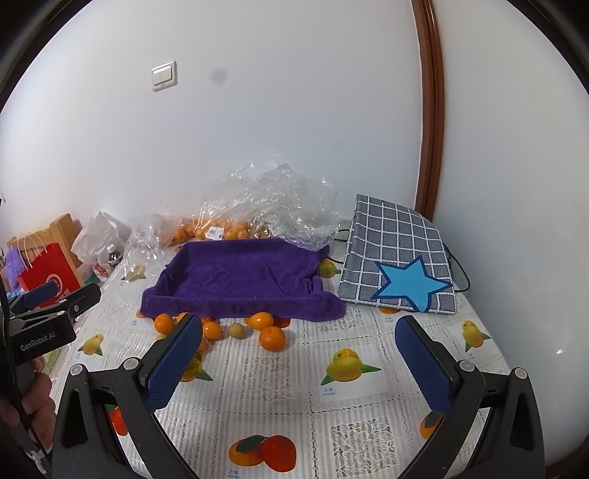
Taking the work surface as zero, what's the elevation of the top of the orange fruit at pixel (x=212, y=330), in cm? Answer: 2.4
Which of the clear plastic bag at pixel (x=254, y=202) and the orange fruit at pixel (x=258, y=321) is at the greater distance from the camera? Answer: clear plastic bag
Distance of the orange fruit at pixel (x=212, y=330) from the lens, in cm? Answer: 33.5
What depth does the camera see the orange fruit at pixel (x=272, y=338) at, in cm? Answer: 31.8
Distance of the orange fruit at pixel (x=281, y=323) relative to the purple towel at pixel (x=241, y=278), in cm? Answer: 14.8
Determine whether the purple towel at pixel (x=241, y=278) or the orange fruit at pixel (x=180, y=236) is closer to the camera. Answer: purple towel
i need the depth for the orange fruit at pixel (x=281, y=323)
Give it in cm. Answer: 37.7
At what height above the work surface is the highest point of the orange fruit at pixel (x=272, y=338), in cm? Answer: 2.8
